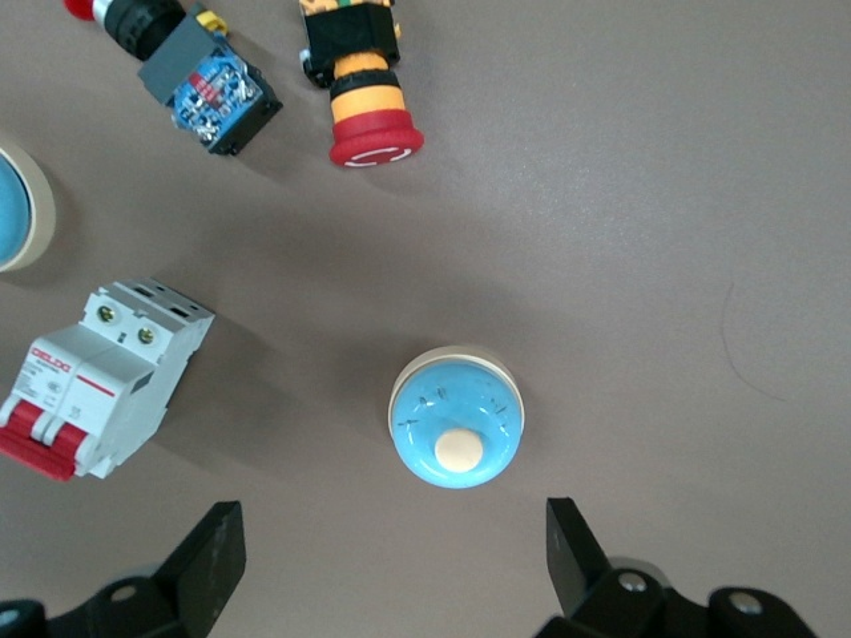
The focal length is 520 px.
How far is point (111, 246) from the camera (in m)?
0.237
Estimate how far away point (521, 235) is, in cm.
23.2
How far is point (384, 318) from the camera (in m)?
0.243
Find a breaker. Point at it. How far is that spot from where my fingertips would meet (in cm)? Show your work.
Where the fingertips would meet: at (394, 508), depth ~ 16.4 cm
Breaker: at (96, 384), depth ~ 18.7 cm
Ahead = object depth - fingertip depth = 18.7 - 16.4 = 2.3 cm
Right of the fingertips ~ -11.1 cm
Down from the fingertips ~ -3.6 cm
Distance = sqrt(ahead**2 + right**2 + down**2) = sqrt(2.3**2 + (-11.1)**2 + (-3.6)**2) = 11.9 cm
